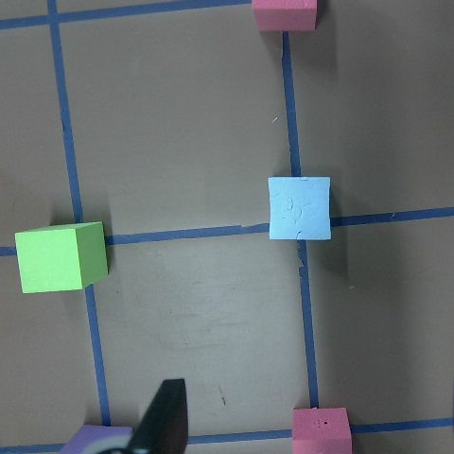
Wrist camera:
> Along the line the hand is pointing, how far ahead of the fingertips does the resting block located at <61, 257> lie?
Approx. 26.4cm
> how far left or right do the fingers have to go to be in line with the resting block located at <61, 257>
23.0cm to the left
